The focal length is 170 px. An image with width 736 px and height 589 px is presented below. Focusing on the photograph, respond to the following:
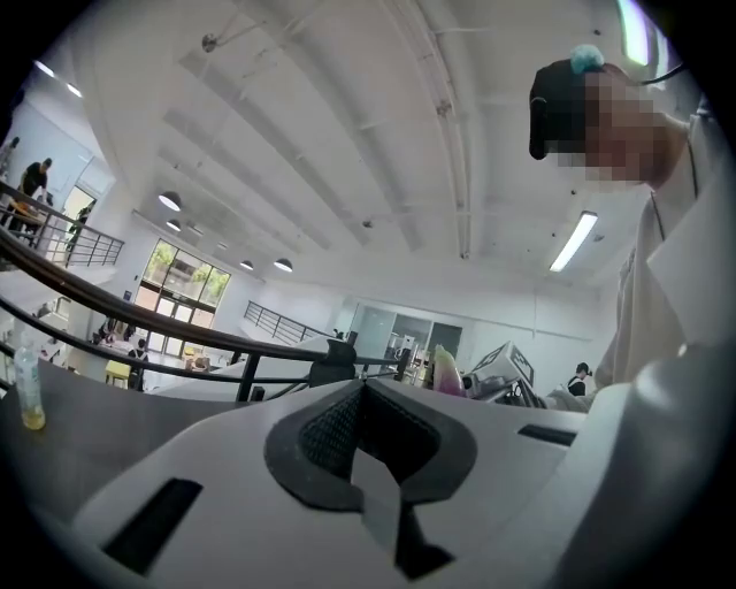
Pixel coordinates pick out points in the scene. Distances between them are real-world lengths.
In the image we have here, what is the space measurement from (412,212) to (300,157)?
7.830 feet

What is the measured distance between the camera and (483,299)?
9.615ft

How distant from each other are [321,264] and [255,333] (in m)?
3.533

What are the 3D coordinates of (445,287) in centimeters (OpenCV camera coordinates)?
(167.2, -9.9, 341.0)

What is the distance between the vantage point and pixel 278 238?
529.9 centimetres

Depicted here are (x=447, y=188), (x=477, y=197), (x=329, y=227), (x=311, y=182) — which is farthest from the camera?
(x=329, y=227)

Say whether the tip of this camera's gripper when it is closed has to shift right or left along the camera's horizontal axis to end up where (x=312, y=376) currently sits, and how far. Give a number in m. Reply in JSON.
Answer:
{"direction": "left", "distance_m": 0.337}

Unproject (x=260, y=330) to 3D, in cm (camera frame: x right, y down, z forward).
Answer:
(-376.5, 140.4, 557.4)

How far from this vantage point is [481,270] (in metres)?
3.154

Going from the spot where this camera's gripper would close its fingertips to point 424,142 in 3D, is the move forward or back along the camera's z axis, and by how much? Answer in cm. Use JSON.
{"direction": "forward", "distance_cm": 167.2}

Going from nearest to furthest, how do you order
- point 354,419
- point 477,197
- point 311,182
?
1. point 354,419
2. point 477,197
3. point 311,182

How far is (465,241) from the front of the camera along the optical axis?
2882mm

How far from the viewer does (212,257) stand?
545.1 cm

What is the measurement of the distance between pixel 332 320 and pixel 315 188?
3.355 metres

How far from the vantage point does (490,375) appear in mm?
185

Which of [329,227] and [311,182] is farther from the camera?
[329,227]

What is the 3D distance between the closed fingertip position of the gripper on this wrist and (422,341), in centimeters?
504.6

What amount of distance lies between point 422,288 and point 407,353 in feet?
4.696

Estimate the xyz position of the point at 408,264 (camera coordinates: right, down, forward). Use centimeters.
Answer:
(104.7, -67.1, 406.7)

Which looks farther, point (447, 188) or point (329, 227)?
point (329, 227)

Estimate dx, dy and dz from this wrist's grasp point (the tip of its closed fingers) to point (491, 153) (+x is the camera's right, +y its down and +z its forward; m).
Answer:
(1.504, -1.713, 1.348)

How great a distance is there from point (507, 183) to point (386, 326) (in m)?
4.391

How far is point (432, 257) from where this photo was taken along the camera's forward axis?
3.825 metres

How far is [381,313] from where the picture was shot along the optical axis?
209.08 inches

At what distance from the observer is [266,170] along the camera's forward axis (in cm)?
305.1

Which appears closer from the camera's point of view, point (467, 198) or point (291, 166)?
point (467, 198)

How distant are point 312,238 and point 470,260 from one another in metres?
4.242
